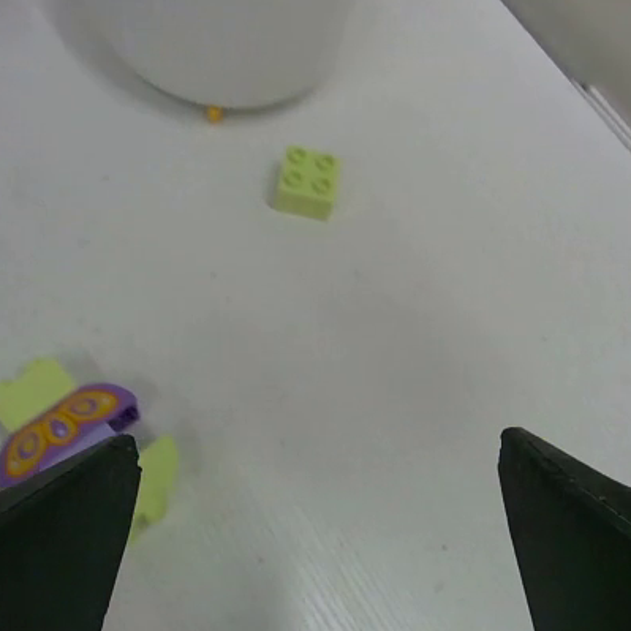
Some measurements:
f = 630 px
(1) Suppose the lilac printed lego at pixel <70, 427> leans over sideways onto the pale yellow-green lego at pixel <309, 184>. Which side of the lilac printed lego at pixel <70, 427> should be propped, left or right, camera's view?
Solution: Right.
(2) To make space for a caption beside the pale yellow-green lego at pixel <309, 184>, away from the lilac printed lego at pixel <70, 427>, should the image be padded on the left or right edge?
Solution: Right.
